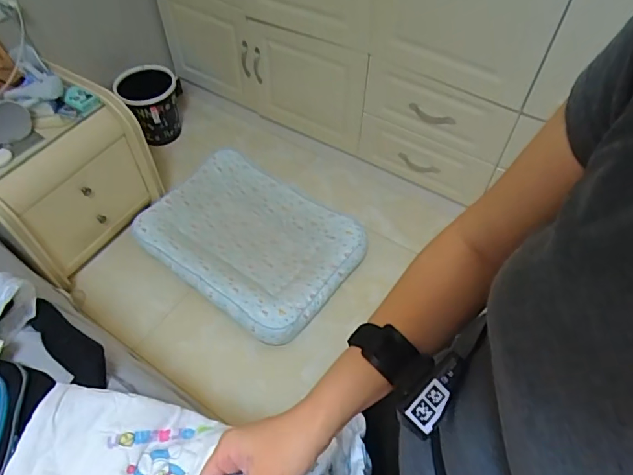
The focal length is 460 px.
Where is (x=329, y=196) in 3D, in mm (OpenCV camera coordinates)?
(50, -165, 1827)

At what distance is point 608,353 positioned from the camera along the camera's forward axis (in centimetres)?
22.3

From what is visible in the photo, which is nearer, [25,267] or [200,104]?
[25,267]

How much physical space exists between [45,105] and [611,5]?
149.4cm

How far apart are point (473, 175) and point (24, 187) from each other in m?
1.340

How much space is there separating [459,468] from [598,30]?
1.139 metres

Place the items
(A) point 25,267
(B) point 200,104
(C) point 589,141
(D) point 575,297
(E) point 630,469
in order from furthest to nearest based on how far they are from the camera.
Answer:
1. (B) point 200,104
2. (A) point 25,267
3. (C) point 589,141
4. (D) point 575,297
5. (E) point 630,469

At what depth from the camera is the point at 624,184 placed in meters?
0.231

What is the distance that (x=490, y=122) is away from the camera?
132.7cm

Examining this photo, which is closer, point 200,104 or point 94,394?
point 94,394

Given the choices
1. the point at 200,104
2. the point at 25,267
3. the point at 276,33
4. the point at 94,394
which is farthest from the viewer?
the point at 200,104

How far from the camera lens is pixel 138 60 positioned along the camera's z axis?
6.344ft

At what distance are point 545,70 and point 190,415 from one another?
1.139 m

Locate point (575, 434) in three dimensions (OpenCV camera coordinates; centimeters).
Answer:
(12.8, 9.7, 23.5)

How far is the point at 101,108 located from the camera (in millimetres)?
1350

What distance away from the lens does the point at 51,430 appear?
2.355 ft

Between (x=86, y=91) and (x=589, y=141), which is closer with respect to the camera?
(x=589, y=141)

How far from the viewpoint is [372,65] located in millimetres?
1387

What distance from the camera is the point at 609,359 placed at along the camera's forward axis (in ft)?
0.728

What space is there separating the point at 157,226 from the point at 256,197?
37.1 centimetres

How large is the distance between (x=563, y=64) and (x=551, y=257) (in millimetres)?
1099

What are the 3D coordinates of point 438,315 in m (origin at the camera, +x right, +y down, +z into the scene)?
(0.101, 0.065, 0.389)

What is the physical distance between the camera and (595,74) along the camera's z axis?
274 millimetres
